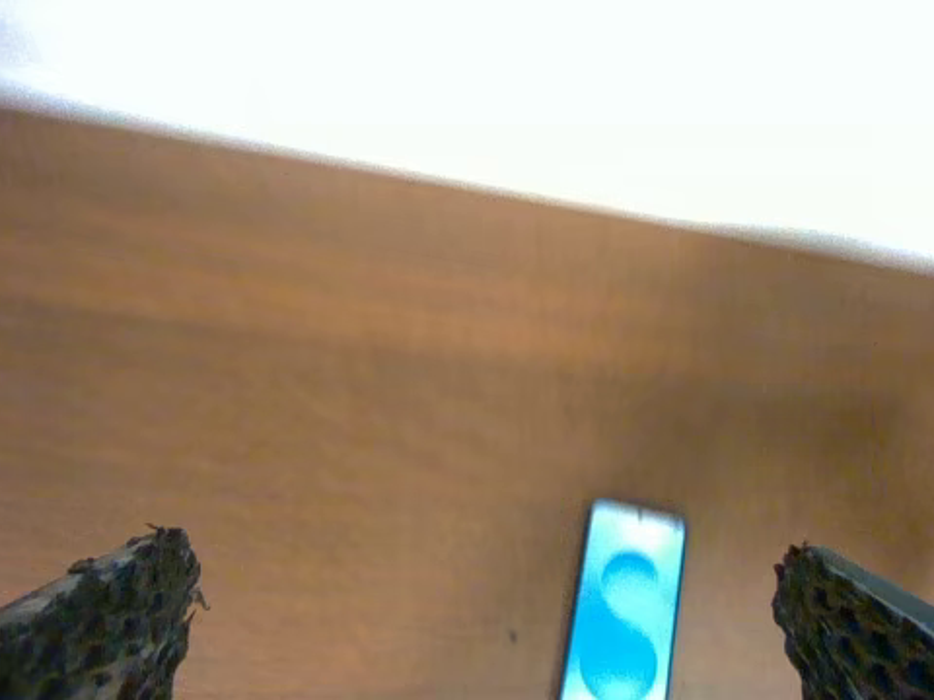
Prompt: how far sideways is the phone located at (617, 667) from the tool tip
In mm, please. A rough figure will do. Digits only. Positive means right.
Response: +80

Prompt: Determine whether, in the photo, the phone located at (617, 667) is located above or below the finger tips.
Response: below

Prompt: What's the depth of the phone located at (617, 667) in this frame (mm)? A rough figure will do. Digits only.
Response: 421

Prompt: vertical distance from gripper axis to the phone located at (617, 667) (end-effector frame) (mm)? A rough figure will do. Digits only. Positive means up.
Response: -304

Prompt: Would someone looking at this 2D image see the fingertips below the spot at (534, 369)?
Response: yes

